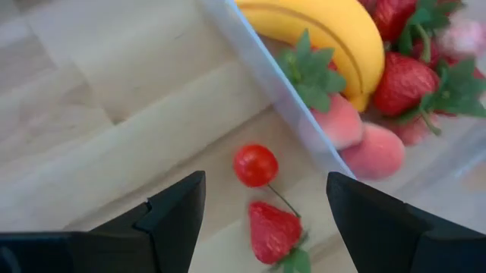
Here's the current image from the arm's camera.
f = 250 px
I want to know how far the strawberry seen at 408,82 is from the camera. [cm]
~13 centimeters.

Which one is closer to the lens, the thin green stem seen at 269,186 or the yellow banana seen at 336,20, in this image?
The yellow banana.

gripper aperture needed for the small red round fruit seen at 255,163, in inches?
~1 inch.

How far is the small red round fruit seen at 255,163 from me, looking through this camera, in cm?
~14 centimeters.

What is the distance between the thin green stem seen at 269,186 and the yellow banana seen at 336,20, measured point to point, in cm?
~10 centimeters.

